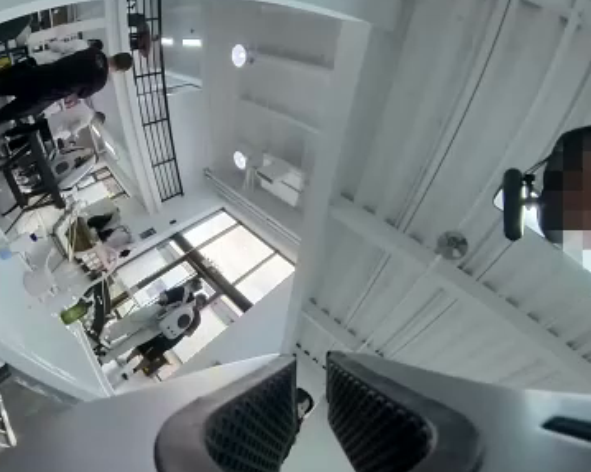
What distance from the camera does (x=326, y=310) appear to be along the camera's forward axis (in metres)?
3.353

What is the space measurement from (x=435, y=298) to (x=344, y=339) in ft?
5.004

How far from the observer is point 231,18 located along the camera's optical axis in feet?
17.754

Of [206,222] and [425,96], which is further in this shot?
[206,222]

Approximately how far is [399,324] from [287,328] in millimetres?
2127

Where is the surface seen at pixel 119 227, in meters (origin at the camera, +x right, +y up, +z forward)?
(-4.918, 0.231, 6.185)

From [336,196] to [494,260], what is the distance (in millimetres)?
1363

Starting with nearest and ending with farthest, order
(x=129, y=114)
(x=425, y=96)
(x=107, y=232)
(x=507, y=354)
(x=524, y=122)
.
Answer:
(x=524, y=122)
(x=425, y=96)
(x=507, y=354)
(x=129, y=114)
(x=107, y=232)

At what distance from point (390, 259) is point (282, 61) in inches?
229.79

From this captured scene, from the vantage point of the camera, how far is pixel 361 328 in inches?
119.45

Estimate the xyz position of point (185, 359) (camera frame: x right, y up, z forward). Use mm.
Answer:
(-2361, -2609, 4743)

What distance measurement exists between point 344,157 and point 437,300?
1.541 meters

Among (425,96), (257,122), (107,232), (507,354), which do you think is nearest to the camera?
(425,96)

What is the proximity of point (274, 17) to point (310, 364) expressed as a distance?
825.3 cm

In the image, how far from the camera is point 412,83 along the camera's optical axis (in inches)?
53.26

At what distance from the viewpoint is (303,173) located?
6162 mm

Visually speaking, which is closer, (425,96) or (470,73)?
(470,73)

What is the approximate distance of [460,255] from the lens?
4.234ft

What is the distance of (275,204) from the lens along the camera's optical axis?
726.9 cm

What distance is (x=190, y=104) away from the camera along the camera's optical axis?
21.283ft

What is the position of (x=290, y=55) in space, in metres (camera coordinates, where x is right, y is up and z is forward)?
(-0.174, 4.551, 5.429)

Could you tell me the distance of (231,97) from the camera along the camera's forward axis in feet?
23.004

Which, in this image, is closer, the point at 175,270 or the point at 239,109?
the point at 175,270
